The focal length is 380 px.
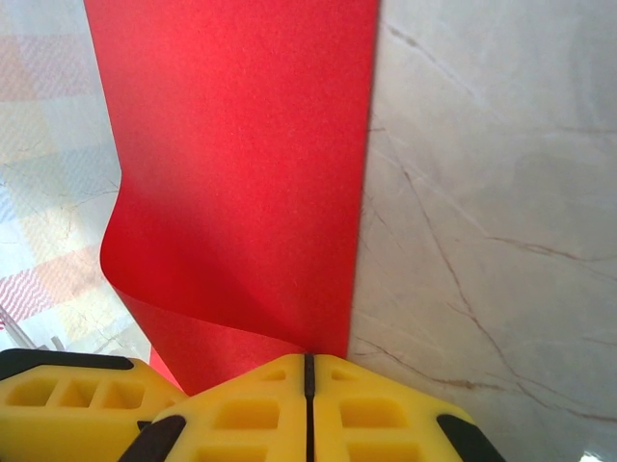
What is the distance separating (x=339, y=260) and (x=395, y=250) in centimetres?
1.4

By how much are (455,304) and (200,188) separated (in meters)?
0.069

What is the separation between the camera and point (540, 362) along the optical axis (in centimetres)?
6.0

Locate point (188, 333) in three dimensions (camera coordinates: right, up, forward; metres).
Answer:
(-0.036, -0.032, 0.119)

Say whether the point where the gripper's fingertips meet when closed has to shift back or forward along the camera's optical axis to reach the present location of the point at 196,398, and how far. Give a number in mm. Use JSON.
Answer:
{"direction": "back", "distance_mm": 23}

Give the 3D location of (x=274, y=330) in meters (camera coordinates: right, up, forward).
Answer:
(-0.008, -0.026, 0.102)

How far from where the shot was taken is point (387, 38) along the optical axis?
0.186ft

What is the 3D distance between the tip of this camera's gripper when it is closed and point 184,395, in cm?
4.7

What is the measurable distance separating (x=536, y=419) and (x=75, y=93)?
0.160 m

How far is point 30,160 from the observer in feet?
0.644

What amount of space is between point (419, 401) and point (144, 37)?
0.341 feet

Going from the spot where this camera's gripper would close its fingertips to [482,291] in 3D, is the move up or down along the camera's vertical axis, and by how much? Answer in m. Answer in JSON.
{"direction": "up", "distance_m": 0.025}

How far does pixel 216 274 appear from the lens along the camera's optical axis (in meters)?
0.111

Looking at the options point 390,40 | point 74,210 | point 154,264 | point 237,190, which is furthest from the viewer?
point 74,210

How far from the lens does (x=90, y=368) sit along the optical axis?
0.116m

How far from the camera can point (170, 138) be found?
10.3cm

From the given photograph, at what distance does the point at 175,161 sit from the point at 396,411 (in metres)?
0.082

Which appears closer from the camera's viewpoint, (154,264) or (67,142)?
(154,264)

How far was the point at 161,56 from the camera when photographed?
0.093 metres

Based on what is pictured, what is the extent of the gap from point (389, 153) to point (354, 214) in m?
0.014

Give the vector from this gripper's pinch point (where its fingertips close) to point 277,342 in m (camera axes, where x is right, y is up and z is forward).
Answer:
(-0.009, 0.006, 0.009)

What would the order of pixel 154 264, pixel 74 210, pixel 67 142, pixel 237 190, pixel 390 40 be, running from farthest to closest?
1. pixel 74 210
2. pixel 67 142
3. pixel 154 264
4. pixel 237 190
5. pixel 390 40

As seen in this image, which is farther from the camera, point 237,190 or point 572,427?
point 237,190

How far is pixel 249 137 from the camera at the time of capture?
83mm

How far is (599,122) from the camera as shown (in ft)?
0.146

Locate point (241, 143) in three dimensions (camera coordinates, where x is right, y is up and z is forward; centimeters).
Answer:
(-1.4, 2.0, 8.6)

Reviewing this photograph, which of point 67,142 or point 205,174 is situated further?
point 67,142
